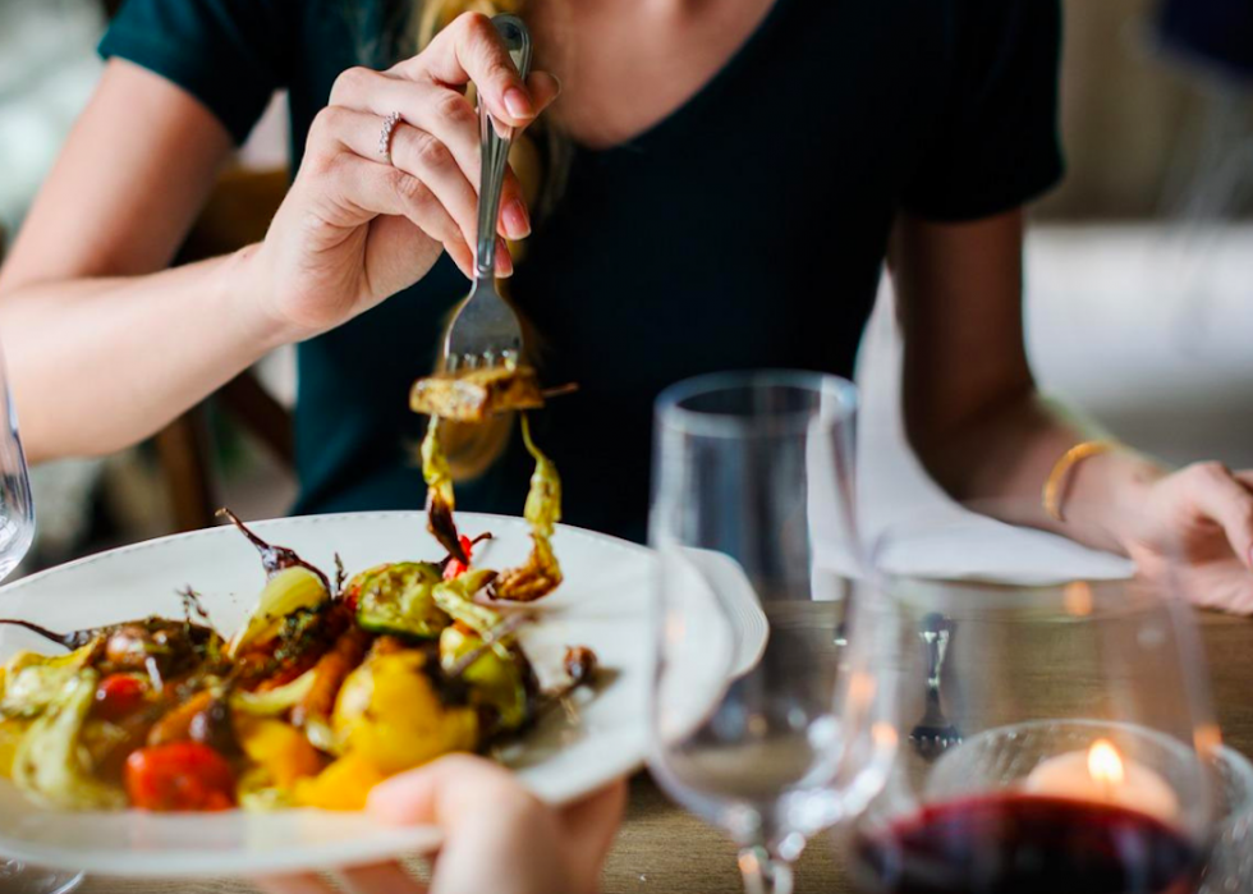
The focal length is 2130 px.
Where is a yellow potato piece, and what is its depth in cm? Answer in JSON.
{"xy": [399, 715], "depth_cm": 72.9}
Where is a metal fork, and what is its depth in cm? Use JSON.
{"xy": [485, 305], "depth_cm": 89.3}
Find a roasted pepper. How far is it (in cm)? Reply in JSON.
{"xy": [540, 533], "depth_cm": 86.0}
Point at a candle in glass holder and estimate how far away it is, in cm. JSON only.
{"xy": [1105, 782], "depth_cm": 67.6}
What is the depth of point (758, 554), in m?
0.650
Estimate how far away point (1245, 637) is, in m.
0.974
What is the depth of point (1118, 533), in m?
0.666
